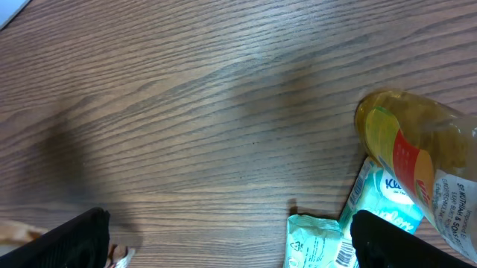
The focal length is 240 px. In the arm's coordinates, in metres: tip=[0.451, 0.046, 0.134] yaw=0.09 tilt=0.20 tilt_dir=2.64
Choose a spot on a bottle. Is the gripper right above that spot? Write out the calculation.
Bottle: pixel (418, 135)
Spot straight below the gripper: (262, 125)
Gap right in the image ≈ 0.083 m
Gap up in the image ≈ 0.026 m (measured parallel to the ground, though from here the point appears below the landing spot)
Image right, in the arm's axes = (cos(yaw), sin(yaw)) = (cos(0.09), sin(0.09)) = (0.996, 0.090)
Image up, in the arm's axes = (-sin(yaw), cos(yaw)) = (-0.090, 0.996)
Move = gap right · image right + gap up · image up = 0.083 · (0.996, 0.090) + 0.026 · (-0.090, 0.996) = (0.080, 0.033) m
Goal = tip + move = (0.451, 0.046) + (0.080, 0.033) = (0.531, 0.079) m
Distance to move = √(0.080² + 0.033²) = 0.087 m
Lined up (within 0.02 m)? 0.087 ≥ 0.02, so no
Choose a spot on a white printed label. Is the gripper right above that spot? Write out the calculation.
White printed label: pixel (455, 200)
Spot straight below the gripper: (262, 125)
Gap right in the image ≈ 0.080 m
Gap up in the image ≈ 0.012 m (measured parallel to the ground, though from here the point appears below the landing spot)
Image right, in the arm's axes = (cos(yaw), sin(yaw)) = (cos(0.09), sin(0.09)) = (0.996, 0.090)
Image up, in the arm's axes = (-sin(yaw), cos(yaw)) = (-0.090, 0.996)
Move = gap right · image right + gap up · image up = 0.080 · (0.996, 0.090) + 0.012 · (-0.090, 0.996) = (0.079, 0.019) m
Goal = tip + move = (0.451, 0.046) + (0.079, 0.019) = (0.530, 0.065) m
Distance to move = √(0.079² + 0.019²) = 0.081 m
Lined up (within 0.02 m)? 0.081 ≥ 0.02, so no
